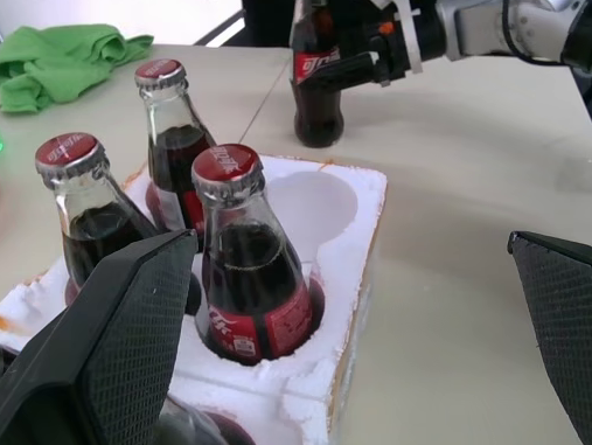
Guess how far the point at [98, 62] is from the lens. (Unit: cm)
72.5 cm
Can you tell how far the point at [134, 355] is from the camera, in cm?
7.1 cm
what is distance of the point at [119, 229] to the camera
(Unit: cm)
23.4 cm
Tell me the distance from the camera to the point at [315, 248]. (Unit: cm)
29.4 cm
